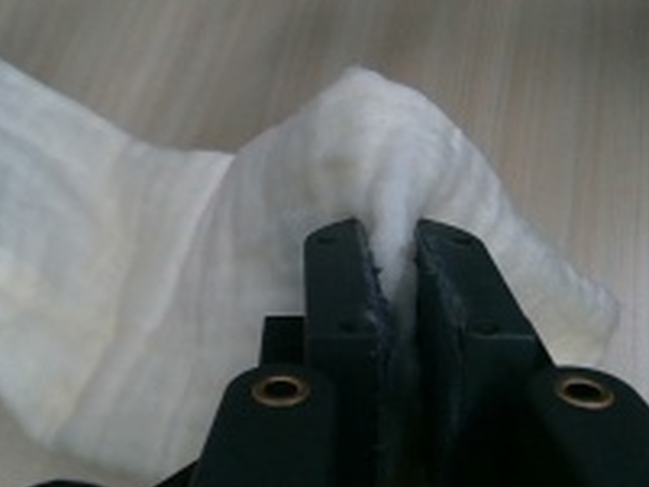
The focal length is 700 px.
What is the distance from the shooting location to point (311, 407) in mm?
69

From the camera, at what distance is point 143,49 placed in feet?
0.990

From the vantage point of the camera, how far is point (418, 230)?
11.4 centimetres

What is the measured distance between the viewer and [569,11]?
0.960ft

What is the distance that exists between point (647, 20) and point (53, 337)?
262mm

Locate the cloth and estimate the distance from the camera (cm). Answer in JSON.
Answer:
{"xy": [127, 249], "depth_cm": 16.1}

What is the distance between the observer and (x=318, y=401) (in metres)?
0.070

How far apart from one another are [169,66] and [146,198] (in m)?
0.149

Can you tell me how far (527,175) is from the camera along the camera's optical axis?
25.8 cm

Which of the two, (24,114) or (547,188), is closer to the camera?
(24,114)

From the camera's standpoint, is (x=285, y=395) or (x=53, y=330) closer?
(x=285, y=395)

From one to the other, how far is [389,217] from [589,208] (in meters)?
0.160

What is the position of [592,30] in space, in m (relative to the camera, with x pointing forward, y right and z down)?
(0.288, 0.111, -0.088)

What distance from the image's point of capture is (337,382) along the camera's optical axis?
79mm

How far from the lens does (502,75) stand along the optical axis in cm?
28.1

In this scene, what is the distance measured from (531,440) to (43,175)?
132 millimetres

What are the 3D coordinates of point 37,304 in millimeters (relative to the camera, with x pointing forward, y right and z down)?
(154, -63, 13)
